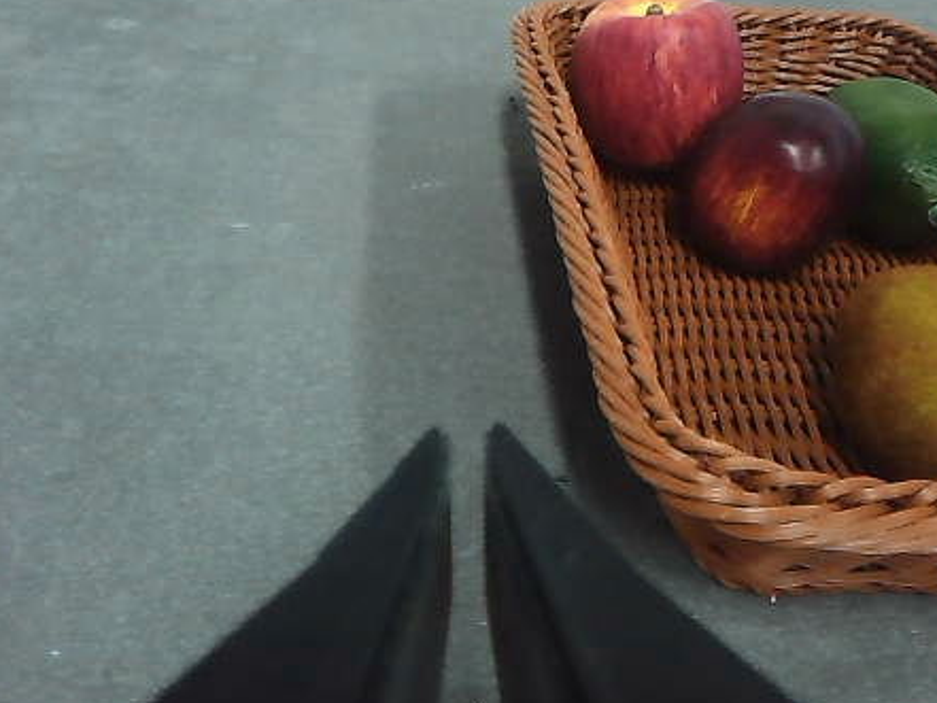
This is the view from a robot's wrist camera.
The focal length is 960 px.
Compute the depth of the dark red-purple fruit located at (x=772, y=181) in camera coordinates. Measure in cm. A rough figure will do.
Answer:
Approximately 32 centimeters.
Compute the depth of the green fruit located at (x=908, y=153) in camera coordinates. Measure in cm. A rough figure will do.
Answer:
Approximately 34 centimeters.
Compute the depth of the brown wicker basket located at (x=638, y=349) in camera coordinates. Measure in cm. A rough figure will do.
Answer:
Approximately 23 centimeters.
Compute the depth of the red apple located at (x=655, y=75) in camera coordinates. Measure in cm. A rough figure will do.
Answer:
Approximately 36 centimeters.
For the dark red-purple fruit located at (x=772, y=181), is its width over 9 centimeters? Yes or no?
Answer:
No.
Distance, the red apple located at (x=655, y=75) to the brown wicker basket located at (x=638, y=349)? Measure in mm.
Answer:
Approximately 165 millimeters.
